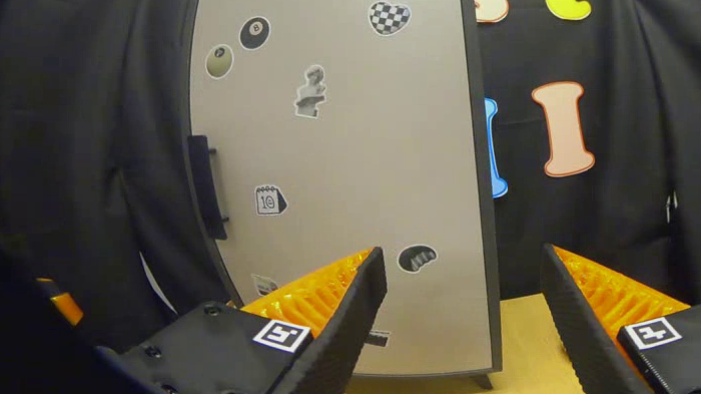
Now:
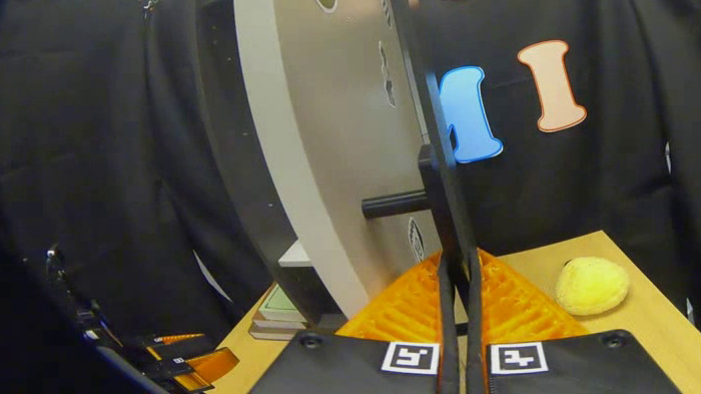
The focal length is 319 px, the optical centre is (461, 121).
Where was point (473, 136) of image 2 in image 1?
hidden
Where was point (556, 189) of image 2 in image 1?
hidden
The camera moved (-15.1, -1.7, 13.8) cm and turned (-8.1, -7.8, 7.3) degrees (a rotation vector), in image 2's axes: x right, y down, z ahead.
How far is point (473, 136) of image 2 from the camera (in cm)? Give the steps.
In image 1: hidden, so can't triangulate
Depth by eye: about 30.9 cm
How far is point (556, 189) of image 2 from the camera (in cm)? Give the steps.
In image 1: hidden, so can't triangulate
Depth by eye: about 32.5 cm
